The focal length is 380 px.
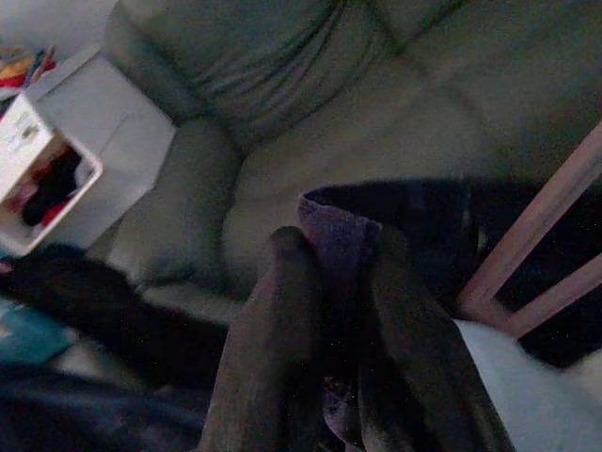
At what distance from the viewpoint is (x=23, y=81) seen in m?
0.997

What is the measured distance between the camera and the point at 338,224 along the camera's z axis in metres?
0.076

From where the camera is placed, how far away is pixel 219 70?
91.8 cm

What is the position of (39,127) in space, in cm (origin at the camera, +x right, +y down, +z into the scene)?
(-47.0, -17.6, 67.2)

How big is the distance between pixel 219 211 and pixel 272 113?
0.292 metres

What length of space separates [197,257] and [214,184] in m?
0.216

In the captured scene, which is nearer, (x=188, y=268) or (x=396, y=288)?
(x=396, y=288)

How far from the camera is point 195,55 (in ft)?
3.001

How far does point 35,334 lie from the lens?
0.812m

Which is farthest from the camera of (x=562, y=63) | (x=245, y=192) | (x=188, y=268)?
(x=245, y=192)

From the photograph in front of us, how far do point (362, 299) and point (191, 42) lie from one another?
3.224 feet

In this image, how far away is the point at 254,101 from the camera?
929mm

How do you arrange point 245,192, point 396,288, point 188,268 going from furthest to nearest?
point 245,192 > point 188,268 > point 396,288

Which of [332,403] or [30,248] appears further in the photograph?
[30,248]

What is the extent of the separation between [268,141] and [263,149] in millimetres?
26

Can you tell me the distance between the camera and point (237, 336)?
0.213 feet

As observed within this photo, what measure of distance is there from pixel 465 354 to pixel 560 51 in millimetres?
669

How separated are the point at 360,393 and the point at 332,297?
0.060 ft

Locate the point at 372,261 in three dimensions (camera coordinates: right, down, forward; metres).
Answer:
(0.013, 0.007, 0.073)

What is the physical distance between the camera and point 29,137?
2.240ft

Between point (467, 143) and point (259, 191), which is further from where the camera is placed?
point (259, 191)

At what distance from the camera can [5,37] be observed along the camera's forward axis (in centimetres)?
105.8

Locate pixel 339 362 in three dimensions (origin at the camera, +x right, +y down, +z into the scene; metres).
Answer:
(0.007, 0.027, 0.077)
